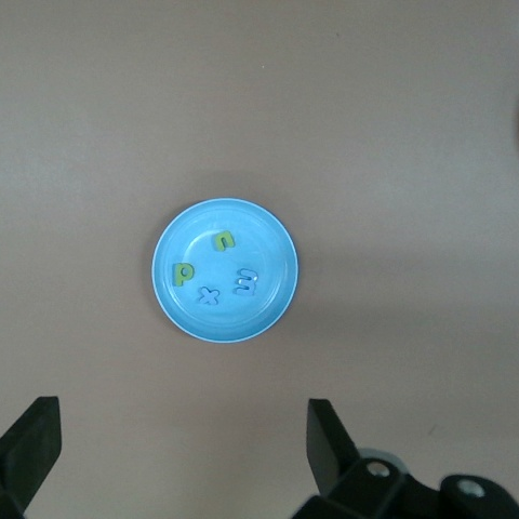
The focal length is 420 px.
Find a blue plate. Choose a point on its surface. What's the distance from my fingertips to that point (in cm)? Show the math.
Where the fingertips would meet: pixel (183, 422), depth ≈ 16.4 cm
Blue plate: pixel (224, 269), depth ≈ 59.2 cm
Ahead = object depth - fingertip depth = 59.2 - 16.4 = 42.8 cm
Right of the fingertips ≈ 3.1 cm
Down from the fingertips ≈ -5.4 cm
Total distance = √(ahead² + right² + down²) = √(42.8² + 3.1² + (-5.4)²) = 43.3 cm
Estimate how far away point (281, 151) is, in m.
0.581
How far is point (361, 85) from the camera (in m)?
0.576
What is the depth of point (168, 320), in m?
0.603
